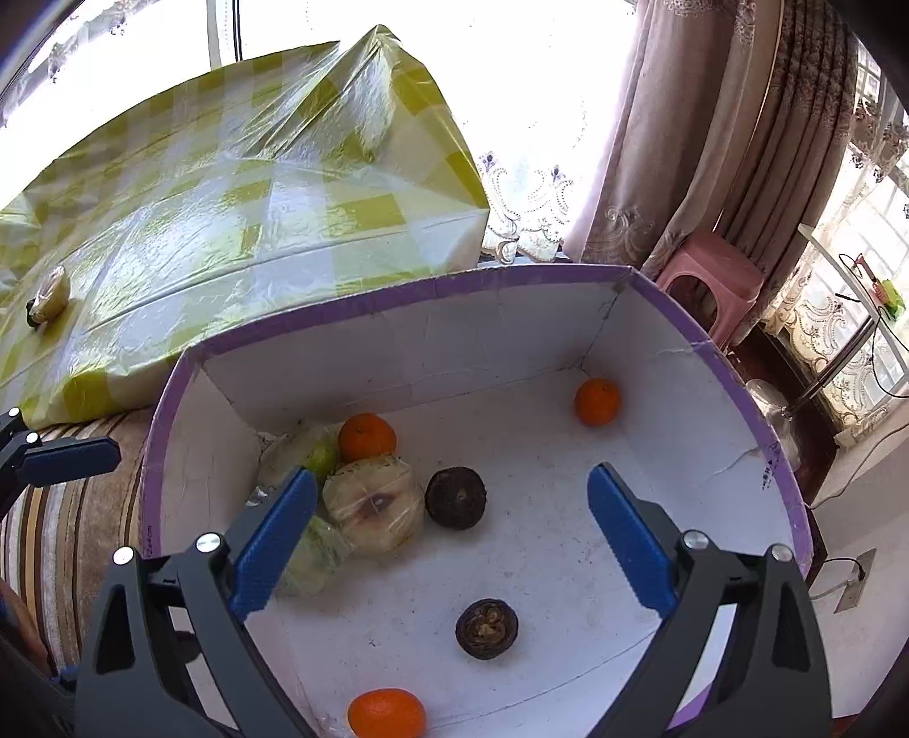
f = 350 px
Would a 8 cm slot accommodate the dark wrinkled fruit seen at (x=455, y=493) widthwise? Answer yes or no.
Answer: yes
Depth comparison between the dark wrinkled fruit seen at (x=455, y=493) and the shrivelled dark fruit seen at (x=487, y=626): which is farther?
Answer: the dark wrinkled fruit
